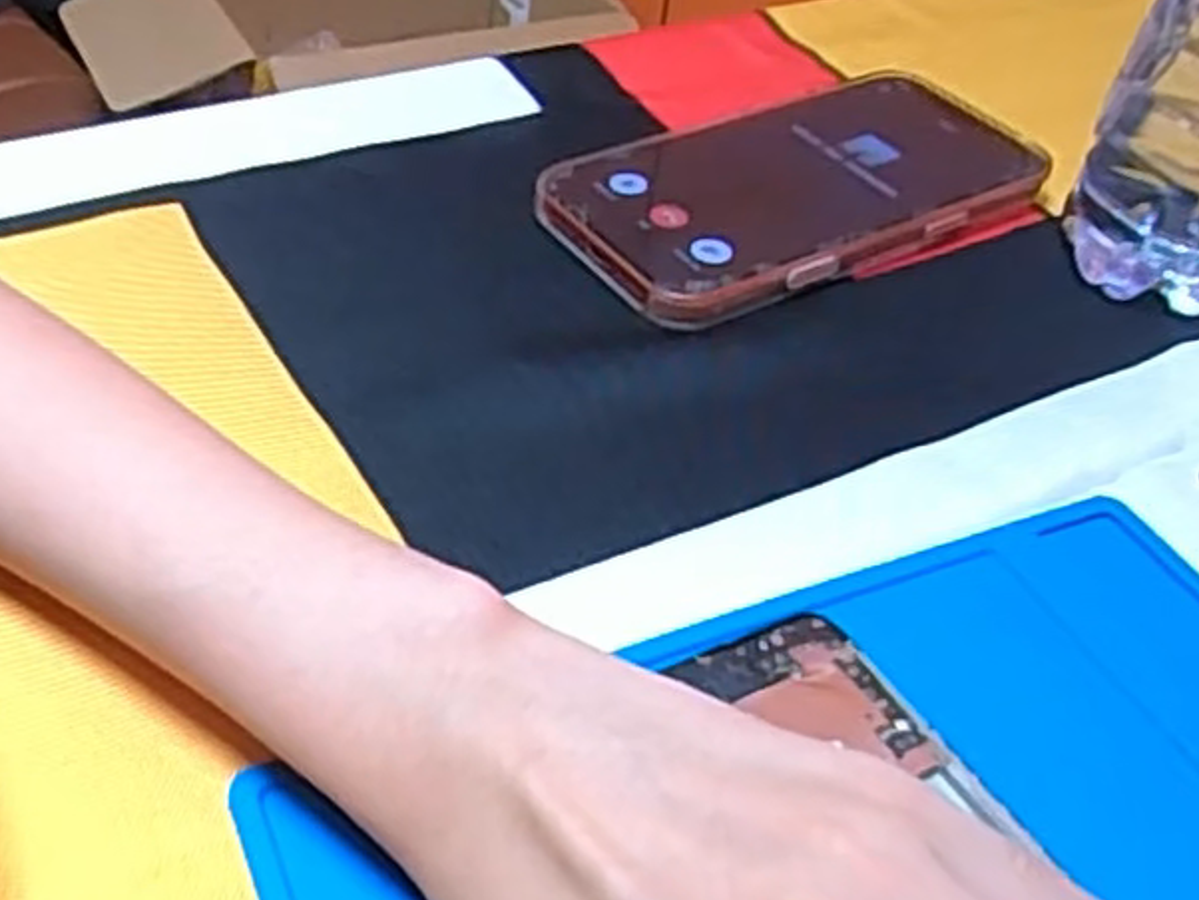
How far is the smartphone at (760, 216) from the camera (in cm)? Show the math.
Edges: (580, 262), (1015, 138)
Real size parallel to the image plane ≈ 14.7 cm
Apparent size = sqrt((1015 - 580)^2 + (262 - 138)^2) = 452 px
Focal length ≈ 1320 px
Distance from the camera = focal length * real size / apparent size = 1320 * 14.7 / 452 = 42.9 cm
